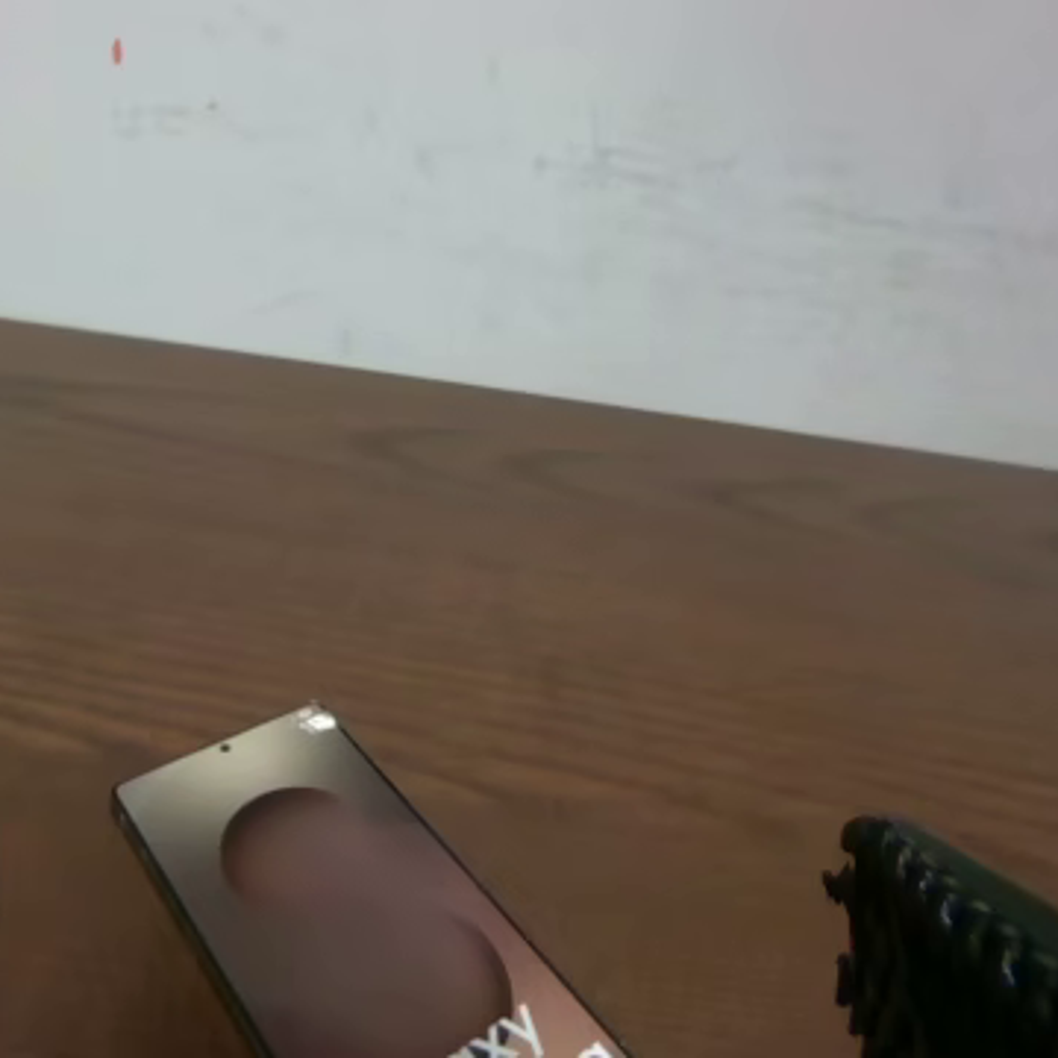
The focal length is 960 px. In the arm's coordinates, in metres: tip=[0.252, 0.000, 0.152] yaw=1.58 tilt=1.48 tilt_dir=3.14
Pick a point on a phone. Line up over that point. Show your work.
Phone: pixel (368, 959)
Going straight down, the gripper lands: below the image
Gap right in the image ≈ 0.005 m
Gap up in the image ≈ 0.096 m
Image right, in the arm's axes = (cos(yaw), sin(yaw)) = (cos(1.58), sin(1.58)) = (-0.009, 1.000)
Image up, in the arm's axes = (-sin(yaw), cos(yaw)) = (-1.000, -0.009)
Move = gap right * image right + gap up * image up = 0.005 * (-0.009, 1.000) + 0.096 * (-1.000, -0.009) = (-0.096, 0.004) m
New position = tip + move = (0.252, 0.000) + (-0.096, 0.004) = (0.156, 0.004) m
Length of the move = sqrt((-0.096)^2 + 0.004^2) = 0.096 m
Lined up already (within 0.02 m)? 0.096 >= 0.02, so no
